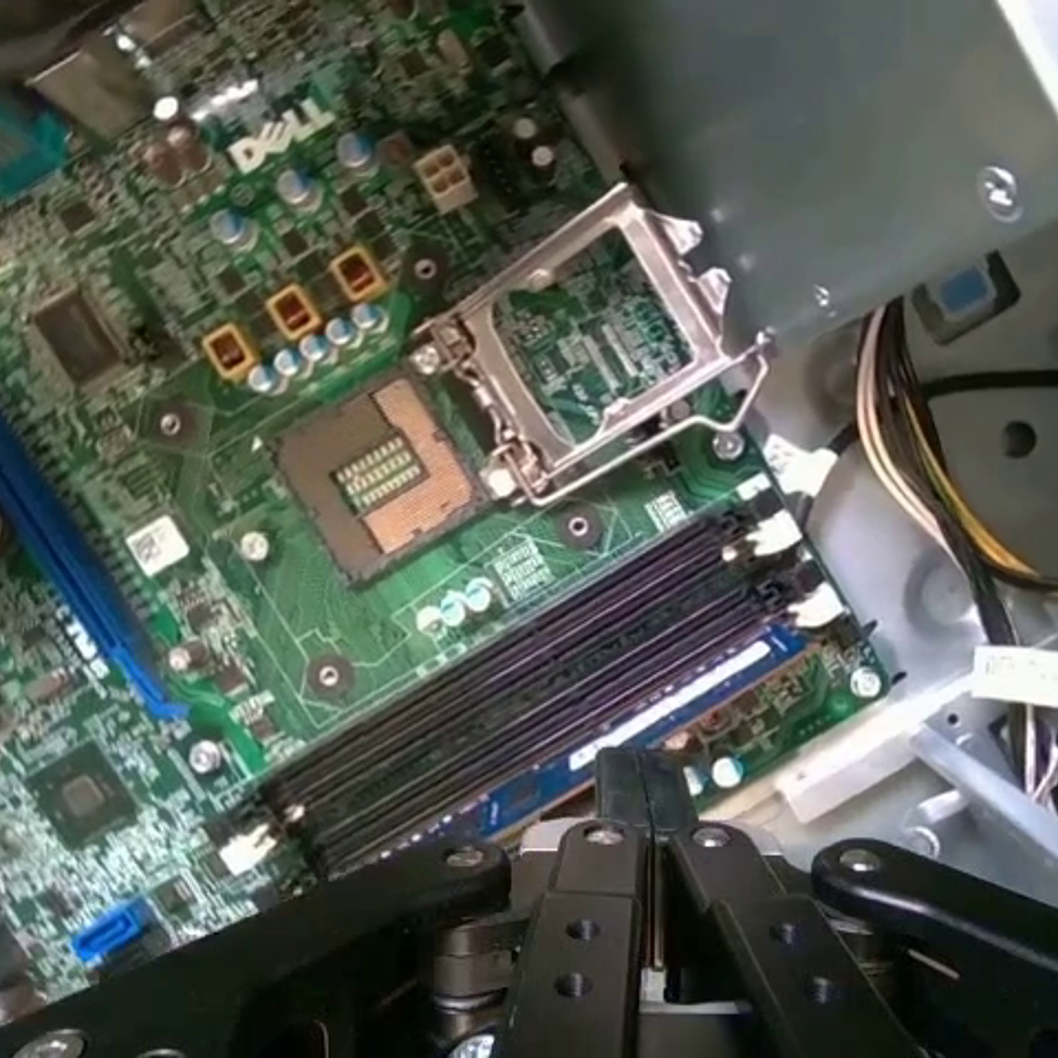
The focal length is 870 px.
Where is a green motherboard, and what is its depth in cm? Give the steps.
Position in the image: (186, 314)
Edges: (3, 200), (413, 685)
Apparent span = √((413 − 3)² + (685 − 200)²) = 635 px
Actual span ≈ 15.8 cm
Distance from the camera = focal length × actual span ÷ apparent span = 870 × 15.8 ÷ 635 = 21.6 cm
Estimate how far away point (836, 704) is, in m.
0.230
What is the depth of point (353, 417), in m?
0.217
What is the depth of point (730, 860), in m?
0.111
